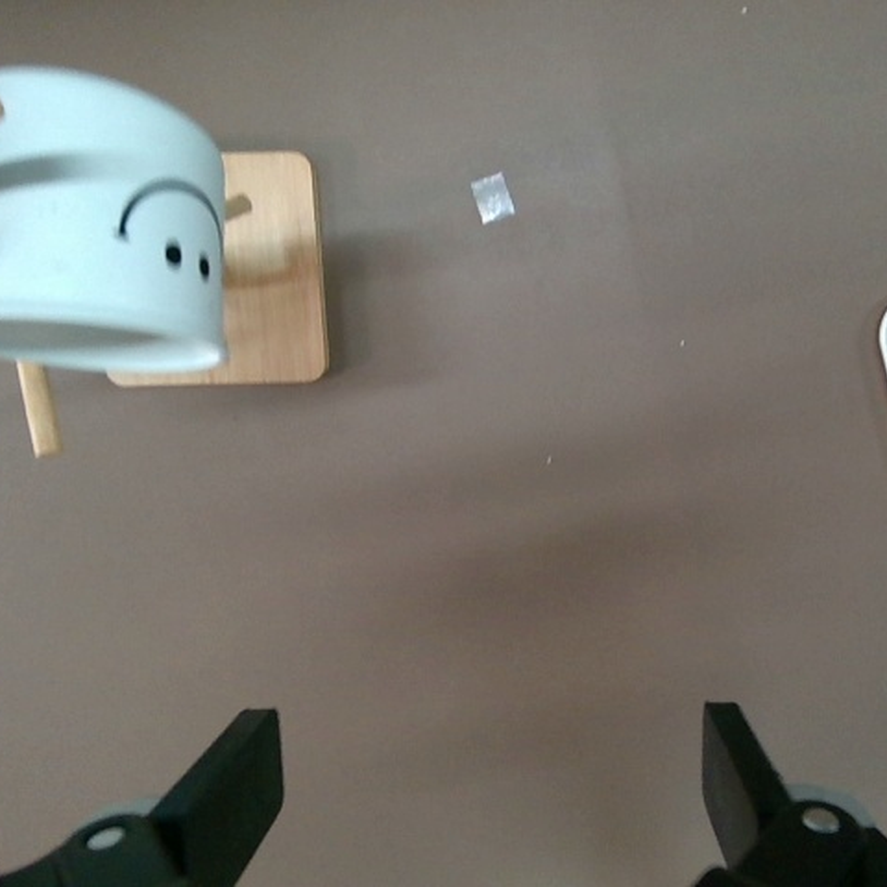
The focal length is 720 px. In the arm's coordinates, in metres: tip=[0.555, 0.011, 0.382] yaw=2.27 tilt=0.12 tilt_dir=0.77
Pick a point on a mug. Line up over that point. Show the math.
Mug: at (85, 198)
Spot straight below the gripper: (523, 429)
Gap right in the image: about -0.133 m
Gap up in the image: about 0.129 m
Image right, in the arm's axes = (cos(yaw), sin(yaw)) = (cos(2.27), sin(2.27)) = (-0.644, 0.765)
Image up, in the arm's axes = (-sin(yaw), cos(yaw)) = (-0.765, -0.644)
Move = gap right * image right + gap up * image up = -0.133 * (-0.644, 0.765) + 0.129 * (-0.765, -0.644) = (-0.013, -0.185) m
Target = tip + move = (0.555, 0.011) + (-0.013, -0.185) = (0.542, -0.174) m
Length of the move = sqrt((-0.013)^2 + (-0.185)^2) = 0.185 m
Already lined up (within 0.02 m)? 0.185 >= 0.02, so no
